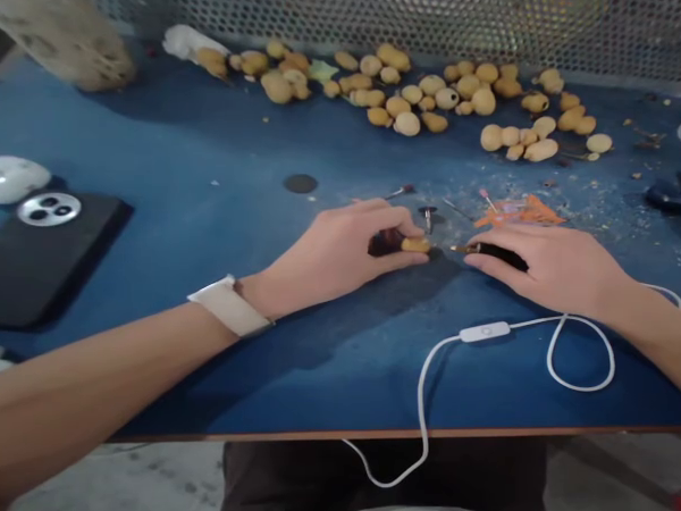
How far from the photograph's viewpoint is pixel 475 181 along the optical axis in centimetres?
38.6

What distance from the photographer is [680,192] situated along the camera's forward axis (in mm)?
333

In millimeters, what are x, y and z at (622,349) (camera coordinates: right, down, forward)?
(246, 107, 250)

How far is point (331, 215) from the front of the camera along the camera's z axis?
29.0 cm

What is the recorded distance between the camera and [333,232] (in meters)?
0.279

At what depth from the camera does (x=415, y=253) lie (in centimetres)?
31.2

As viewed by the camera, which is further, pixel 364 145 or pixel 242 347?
pixel 364 145

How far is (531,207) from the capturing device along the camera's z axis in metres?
0.354

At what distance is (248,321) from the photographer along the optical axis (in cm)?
26.5

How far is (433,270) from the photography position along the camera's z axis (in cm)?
32.3

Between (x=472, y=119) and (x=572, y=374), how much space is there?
0.408m

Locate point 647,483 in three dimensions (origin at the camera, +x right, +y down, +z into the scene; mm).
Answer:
(879, 882, 730)

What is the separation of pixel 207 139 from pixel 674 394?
0.564m

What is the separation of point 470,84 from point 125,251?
0.440 meters

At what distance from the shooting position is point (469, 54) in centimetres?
47.6

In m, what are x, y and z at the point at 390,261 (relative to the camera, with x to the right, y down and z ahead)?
(0.043, 0.007, 0.307)

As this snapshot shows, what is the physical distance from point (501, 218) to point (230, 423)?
0.343 metres

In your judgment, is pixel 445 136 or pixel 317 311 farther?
pixel 445 136

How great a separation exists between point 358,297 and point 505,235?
0.144 meters

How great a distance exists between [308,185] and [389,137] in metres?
0.129
